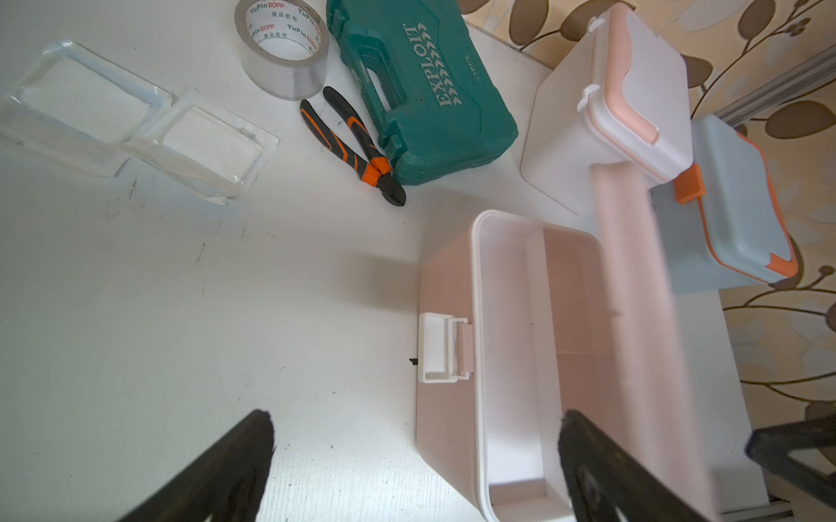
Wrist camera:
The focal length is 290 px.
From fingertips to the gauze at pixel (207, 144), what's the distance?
341 mm

